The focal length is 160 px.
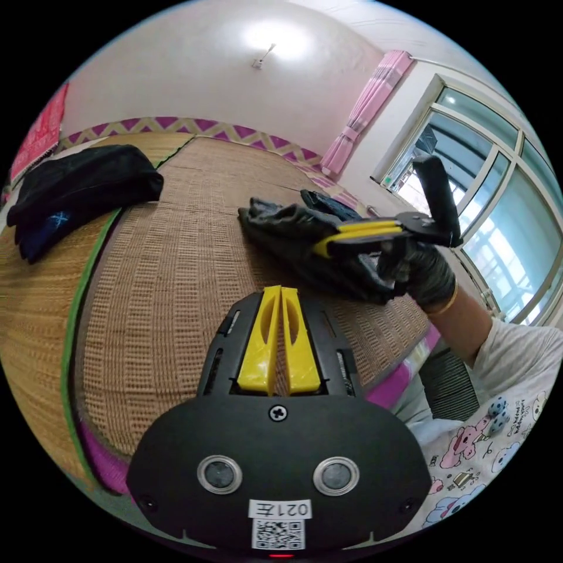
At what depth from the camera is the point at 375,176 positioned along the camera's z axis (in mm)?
1336

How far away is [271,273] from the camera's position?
0.31 m

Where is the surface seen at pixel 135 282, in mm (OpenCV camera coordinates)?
(-219, -7, 184)

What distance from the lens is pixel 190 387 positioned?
151 millimetres

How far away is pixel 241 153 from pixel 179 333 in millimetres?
1291

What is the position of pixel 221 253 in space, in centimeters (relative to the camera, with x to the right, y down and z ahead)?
(-11.8, -6.3, 29.5)

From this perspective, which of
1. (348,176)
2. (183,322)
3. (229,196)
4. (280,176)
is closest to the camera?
(183,322)

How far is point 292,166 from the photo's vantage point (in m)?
1.24

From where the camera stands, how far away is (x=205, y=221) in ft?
1.08

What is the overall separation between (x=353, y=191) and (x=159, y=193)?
1850 mm

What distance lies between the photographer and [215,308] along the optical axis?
8.92 inches

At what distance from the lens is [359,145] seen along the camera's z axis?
1.35 meters

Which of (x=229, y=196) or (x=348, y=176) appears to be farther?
(x=348, y=176)

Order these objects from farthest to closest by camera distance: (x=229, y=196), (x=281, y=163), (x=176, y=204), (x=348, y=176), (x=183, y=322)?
1. (x=348, y=176)
2. (x=281, y=163)
3. (x=229, y=196)
4. (x=176, y=204)
5. (x=183, y=322)

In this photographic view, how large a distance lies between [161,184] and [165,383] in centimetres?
41.1

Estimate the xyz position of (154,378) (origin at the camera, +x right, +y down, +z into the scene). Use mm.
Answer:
(-148, 104, 136)

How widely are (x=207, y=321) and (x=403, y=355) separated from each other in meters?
0.45

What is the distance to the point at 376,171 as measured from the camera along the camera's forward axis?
1.30 m

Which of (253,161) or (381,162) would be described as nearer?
(253,161)

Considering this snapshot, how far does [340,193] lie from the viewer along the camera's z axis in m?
1.34

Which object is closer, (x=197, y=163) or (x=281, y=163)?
(x=197, y=163)

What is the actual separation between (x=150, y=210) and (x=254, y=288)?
30.7cm

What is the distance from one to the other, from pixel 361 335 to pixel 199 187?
23.21 inches
